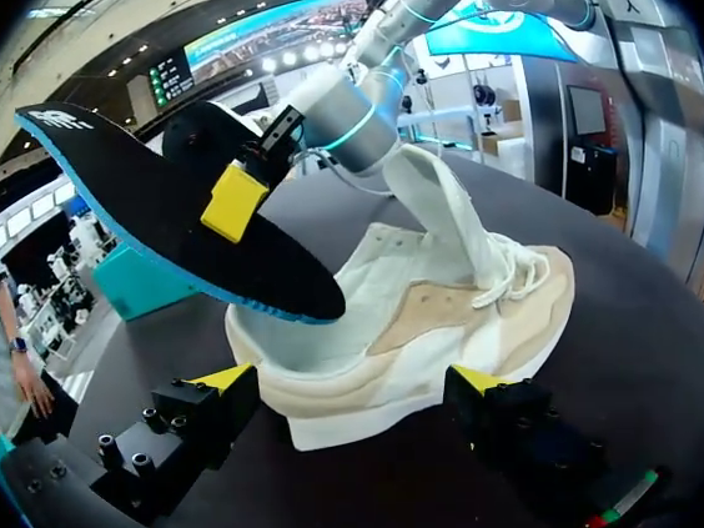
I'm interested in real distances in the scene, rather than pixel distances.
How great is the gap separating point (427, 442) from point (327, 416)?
0.248 ft

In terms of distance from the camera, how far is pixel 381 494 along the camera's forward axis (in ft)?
0.412

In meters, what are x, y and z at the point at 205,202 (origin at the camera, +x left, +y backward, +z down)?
(0.069, -0.108, -0.029)

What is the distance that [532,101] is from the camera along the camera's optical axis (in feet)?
4.126

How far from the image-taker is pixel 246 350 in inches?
5.18

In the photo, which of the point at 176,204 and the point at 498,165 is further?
the point at 498,165

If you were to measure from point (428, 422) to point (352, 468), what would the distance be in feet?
0.216

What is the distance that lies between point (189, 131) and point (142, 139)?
7.766 m

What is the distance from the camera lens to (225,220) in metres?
0.108

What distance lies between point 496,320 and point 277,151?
0.193 metres

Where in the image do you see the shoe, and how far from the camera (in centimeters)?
(430, 298), 12.6 centimeters

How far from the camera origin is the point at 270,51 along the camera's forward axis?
4.525 meters

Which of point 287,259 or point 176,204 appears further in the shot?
point 287,259

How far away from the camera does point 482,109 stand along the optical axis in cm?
210.3

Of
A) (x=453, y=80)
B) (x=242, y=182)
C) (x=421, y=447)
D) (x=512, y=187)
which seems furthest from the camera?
(x=453, y=80)

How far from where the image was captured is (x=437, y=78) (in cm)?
349.3

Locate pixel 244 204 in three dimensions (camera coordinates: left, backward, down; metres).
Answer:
(0.053, -0.119, -0.029)

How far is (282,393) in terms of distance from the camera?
5.22 inches
